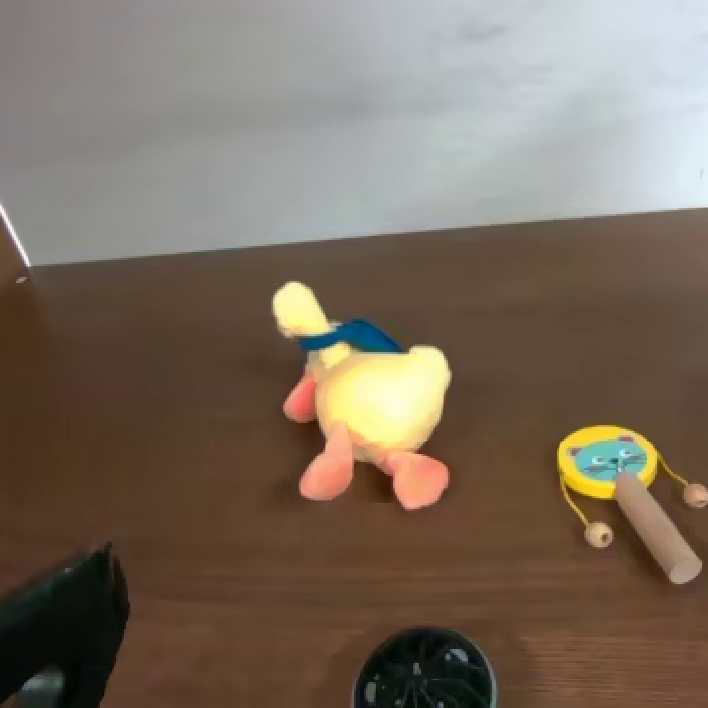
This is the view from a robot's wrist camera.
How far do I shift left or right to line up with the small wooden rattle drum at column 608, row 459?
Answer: 9.2cm right or so.
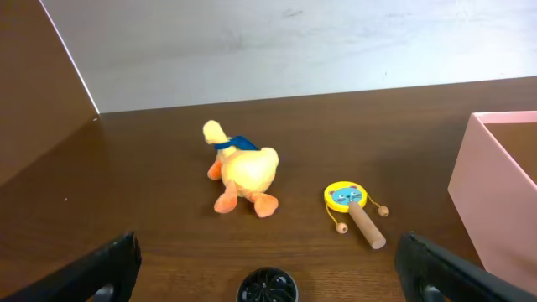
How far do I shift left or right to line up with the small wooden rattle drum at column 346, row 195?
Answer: 9.2cm right or so.
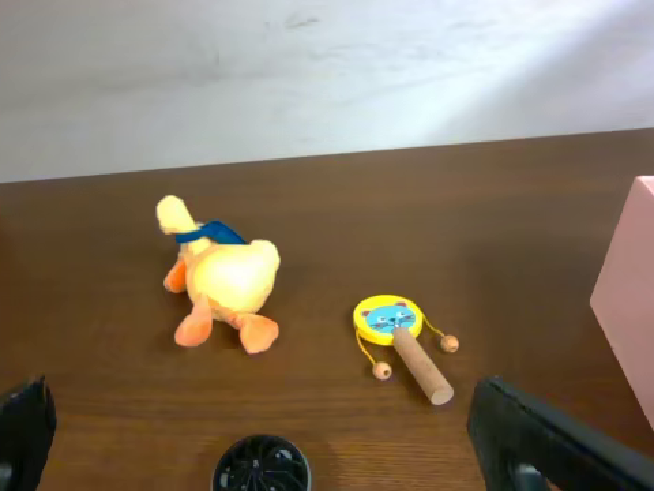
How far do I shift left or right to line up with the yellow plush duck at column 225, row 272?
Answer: 3.0cm left or so.
